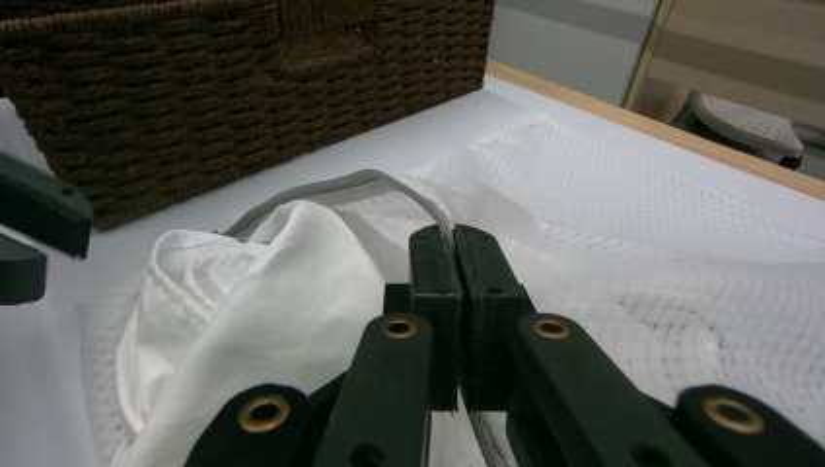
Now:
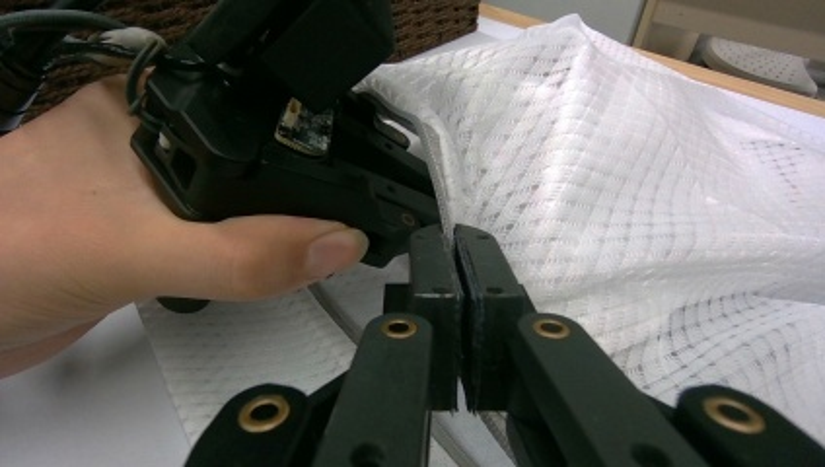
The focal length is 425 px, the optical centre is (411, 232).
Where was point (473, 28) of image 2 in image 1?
[480, 85]
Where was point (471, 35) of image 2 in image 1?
[478, 92]
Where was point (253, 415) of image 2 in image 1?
on the gripper
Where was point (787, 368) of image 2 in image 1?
hidden
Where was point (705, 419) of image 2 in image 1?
on the gripper
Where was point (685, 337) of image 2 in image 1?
hidden
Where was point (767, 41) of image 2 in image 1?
[754, 101]
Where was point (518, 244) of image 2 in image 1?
hidden
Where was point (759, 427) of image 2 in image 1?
on the gripper
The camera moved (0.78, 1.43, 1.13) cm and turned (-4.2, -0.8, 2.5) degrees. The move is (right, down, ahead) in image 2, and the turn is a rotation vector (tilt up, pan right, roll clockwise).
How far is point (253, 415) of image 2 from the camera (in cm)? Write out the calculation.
Match in image 1: it moves with the camera, so can't triangulate
Depth by eye ≈ 6.6 cm
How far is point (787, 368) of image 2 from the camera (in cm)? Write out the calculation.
Match in image 1: hidden, so can't triangulate
Depth by eye ≈ 15.5 cm
